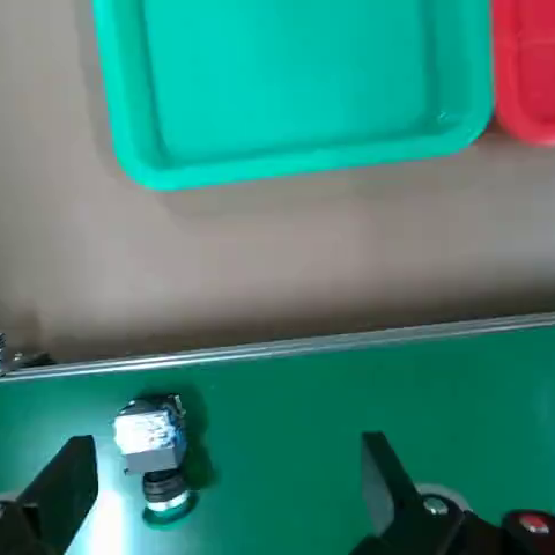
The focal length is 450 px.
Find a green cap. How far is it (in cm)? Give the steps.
Position in the image: (170, 513)
Opposite edges: (145, 522), (195, 504)
Apparent size = sqrt((195 - 145)^2 + (522 - 504)^2) = 53 px
Real size: about 3.8 cm
Distance from the camera = focal length * real size / apparent size = 450 * 3.8 / 53 = 32.3 cm
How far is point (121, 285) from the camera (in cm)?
36.3
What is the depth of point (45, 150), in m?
0.353
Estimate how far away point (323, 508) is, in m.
0.301
